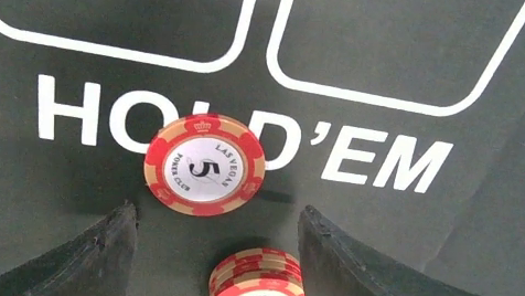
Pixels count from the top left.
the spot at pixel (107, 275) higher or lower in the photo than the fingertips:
lower
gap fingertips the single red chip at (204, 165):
0.7 in
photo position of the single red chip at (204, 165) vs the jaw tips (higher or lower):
higher
